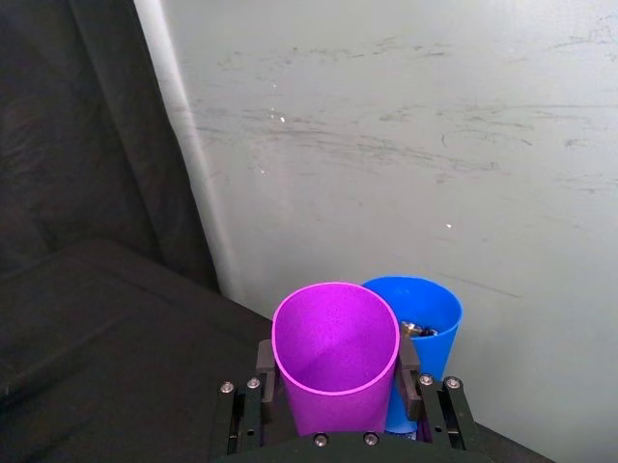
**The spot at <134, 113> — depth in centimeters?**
75.9 cm

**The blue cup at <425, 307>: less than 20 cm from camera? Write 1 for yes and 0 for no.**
0

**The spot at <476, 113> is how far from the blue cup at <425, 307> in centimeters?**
32.9 cm

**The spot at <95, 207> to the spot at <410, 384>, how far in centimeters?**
78.4 cm

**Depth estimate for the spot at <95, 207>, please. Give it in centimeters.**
76.2 cm

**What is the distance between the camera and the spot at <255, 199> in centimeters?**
86.3 cm

